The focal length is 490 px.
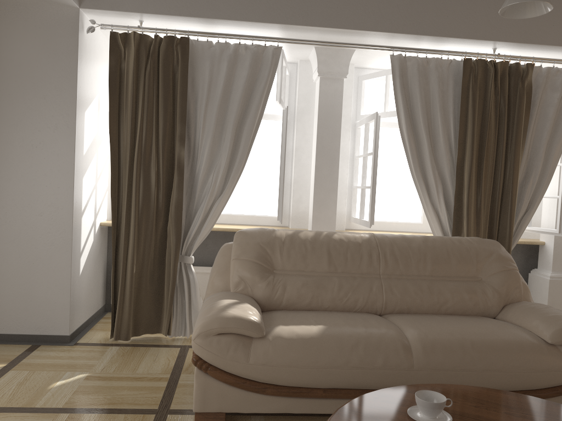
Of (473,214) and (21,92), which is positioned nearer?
(21,92)

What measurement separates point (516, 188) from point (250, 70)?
217 cm

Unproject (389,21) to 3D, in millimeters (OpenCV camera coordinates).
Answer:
(769, -1346, 3455)

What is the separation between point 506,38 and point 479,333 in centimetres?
224

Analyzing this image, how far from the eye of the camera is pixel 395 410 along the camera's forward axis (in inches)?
67.9

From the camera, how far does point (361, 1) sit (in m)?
3.43

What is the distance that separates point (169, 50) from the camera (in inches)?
136

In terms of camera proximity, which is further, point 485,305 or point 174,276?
point 174,276

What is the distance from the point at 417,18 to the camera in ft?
11.4

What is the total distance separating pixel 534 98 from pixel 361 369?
2677 mm

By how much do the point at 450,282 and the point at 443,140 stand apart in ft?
4.07

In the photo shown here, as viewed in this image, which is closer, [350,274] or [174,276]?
[350,274]

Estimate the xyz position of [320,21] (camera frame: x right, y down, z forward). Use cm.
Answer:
(28, -133, 342)

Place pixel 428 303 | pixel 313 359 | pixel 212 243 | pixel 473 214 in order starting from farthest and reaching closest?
1. pixel 212 243
2. pixel 473 214
3. pixel 428 303
4. pixel 313 359

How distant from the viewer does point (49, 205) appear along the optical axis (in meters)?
3.33

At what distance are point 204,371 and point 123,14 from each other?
248 cm

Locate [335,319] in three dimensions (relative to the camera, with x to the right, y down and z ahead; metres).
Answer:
(0.29, 0.58, 2.57)

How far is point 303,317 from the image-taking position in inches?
102

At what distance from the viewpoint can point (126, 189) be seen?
3.47 m

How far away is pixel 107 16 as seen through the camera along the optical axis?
342cm

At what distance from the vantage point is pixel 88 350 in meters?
3.29

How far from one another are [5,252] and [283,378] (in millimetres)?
2220

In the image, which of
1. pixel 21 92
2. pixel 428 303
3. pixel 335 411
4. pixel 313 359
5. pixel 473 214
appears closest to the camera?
pixel 335 411
